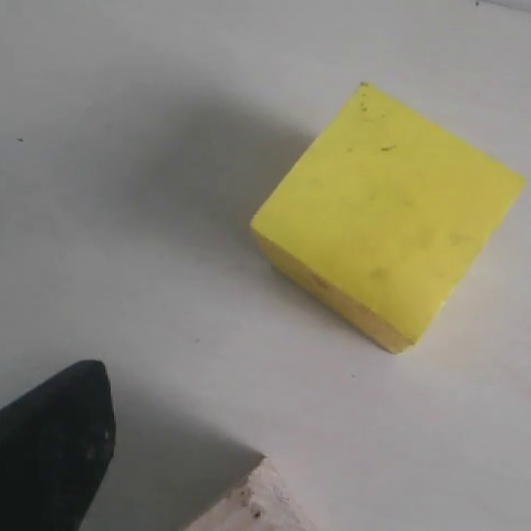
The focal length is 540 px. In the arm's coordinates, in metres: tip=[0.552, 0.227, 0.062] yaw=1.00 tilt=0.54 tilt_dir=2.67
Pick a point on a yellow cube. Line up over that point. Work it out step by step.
Yellow cube: pixel (386, 209)
Spot straight below the gripper: (334, 375)
Offset right in the image ≈ 0.016 m
Offset up in the image ≈ 0.049 m
Image right, in the arm's axes = (cos(yaw), sin(yaw)) = (cos(1.00), sin(1.00)) = (0.540, 0.841)
Image up, in the arm's axes = (-sin(yaw), cos(yaw)) = (-0.841, 0.540)
Move = offset right × image right + offset up × image up = 0.016 × (0.540, 0.841) + 0.049 × (-0.841, 0.540) = (-0.033, 0.040) m
Target = tip + move = (0.552, 0.227) + (-0.033, 0.040) = (0.519, 0.267) m
Distance to move = √((-0.033)² + 0.040²) = 0.052 m
Lined up before the move (within 0.02 m)? 0.052 ≥ 0.02, so no
